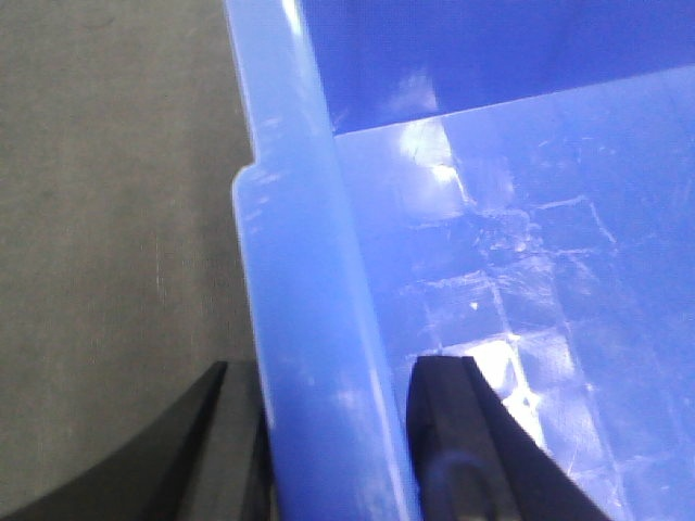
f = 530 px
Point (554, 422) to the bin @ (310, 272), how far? Best guess: 20.9 cm.
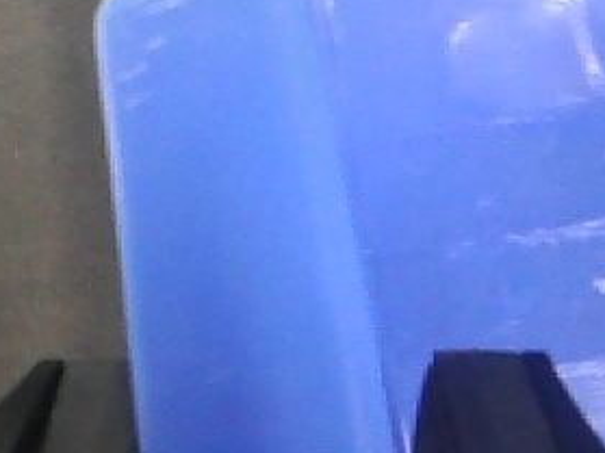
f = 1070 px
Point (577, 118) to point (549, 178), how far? Best guess: 1.9 cm.
